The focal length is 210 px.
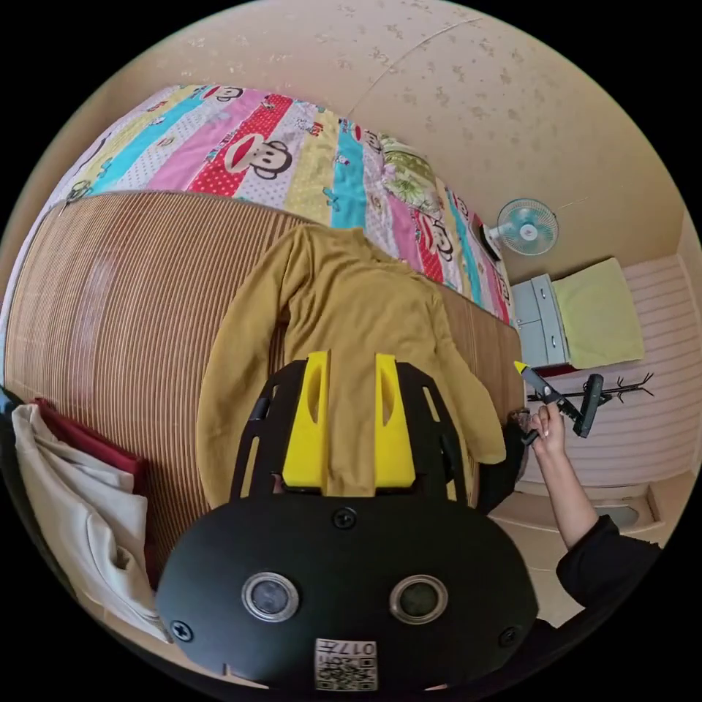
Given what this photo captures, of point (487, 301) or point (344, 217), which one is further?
point (487, 301)

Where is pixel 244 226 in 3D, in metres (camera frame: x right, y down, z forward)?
(-0.235, -0.277, 0.346)

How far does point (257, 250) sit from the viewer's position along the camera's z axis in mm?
357

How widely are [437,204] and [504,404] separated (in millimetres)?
1047

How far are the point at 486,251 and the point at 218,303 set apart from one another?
59.01 inches

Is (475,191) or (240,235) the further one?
(475,191)

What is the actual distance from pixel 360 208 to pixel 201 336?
0.571 meters

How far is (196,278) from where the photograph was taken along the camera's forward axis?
291mm

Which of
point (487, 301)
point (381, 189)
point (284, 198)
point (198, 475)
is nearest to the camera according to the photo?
point (198, 475)

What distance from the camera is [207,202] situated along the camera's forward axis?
0.980 ft

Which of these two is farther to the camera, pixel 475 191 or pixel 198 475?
pixel 475 191

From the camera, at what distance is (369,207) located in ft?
1.894

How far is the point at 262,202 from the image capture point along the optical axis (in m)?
0.369

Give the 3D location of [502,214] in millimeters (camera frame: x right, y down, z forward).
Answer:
(930, -906, 916)

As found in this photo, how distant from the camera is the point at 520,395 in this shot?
40.49 inches

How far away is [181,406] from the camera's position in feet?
0.846

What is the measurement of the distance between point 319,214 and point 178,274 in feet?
1.196

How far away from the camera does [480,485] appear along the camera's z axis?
27.70 inches

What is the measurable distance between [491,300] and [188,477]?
54.16 inches

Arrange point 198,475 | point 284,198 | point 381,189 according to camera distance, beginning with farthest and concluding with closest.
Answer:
point 381,189 > point 284,198 > point 198,475

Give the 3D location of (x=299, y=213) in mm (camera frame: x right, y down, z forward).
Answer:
(-137, -349, 419)

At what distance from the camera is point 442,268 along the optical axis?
742 mm

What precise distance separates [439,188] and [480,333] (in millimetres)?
902
